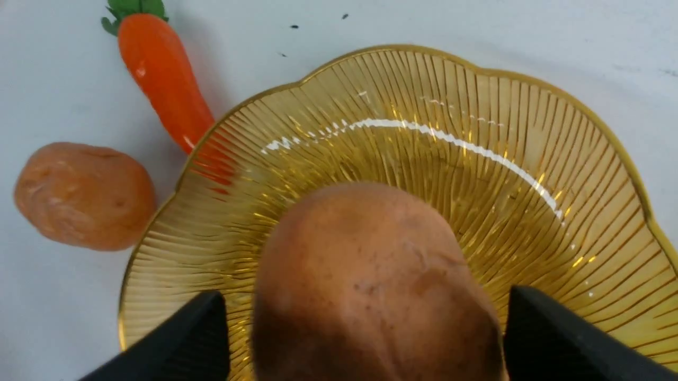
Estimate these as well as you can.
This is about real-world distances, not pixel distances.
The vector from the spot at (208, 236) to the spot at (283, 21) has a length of 6.2 inches.
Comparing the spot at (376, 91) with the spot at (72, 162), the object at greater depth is the spot at (72, 162).
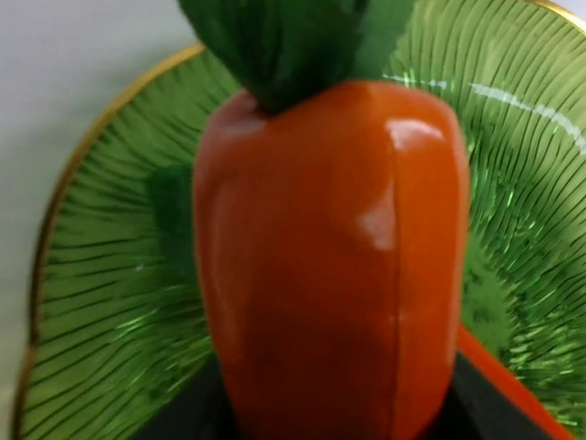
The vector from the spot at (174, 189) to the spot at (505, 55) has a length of 5.9 inches.
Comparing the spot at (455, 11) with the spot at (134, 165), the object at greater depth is the spot at (455, 11).
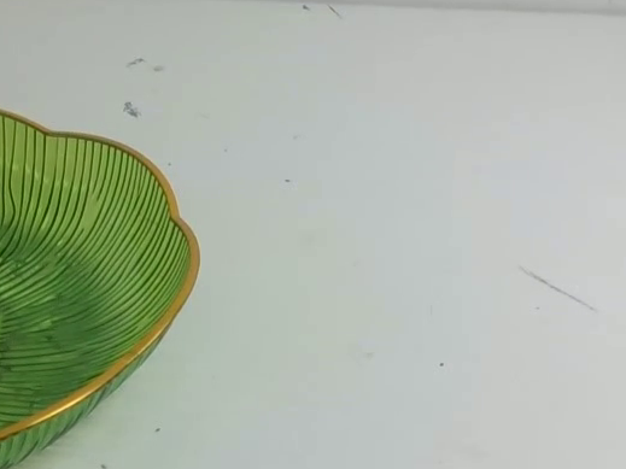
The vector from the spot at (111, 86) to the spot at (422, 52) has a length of 7.6 inches.
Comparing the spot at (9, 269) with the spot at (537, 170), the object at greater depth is the spot at (537, 170).
